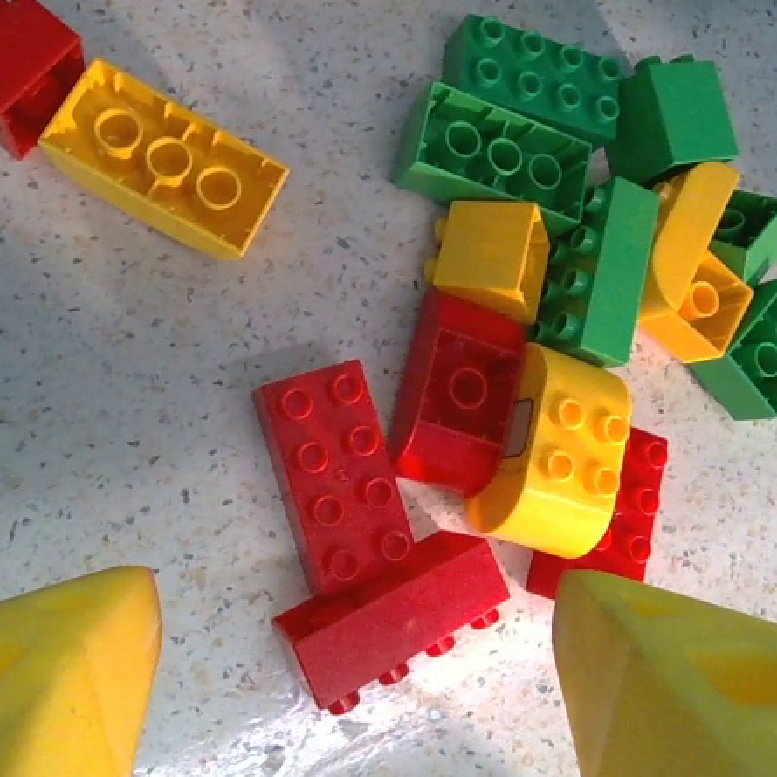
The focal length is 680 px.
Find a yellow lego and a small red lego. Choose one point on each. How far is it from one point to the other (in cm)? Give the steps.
Yellow lego: at (130, 147), depth: about 19.4 cm
Small red lego: at (453, 418), depth: about 21.2 cm
Gap in the image plane: about 12.4 cm
Depth gap = 21.2 - 19.4 = 1.8 cm
Distance = sqrt(gap in the image plane^2 + depth gap^2) = sqrt(12.4^2 + 1.8^2) = 12.5 cm
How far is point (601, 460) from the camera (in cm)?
20.5
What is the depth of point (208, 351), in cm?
21.4
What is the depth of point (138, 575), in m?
0.087
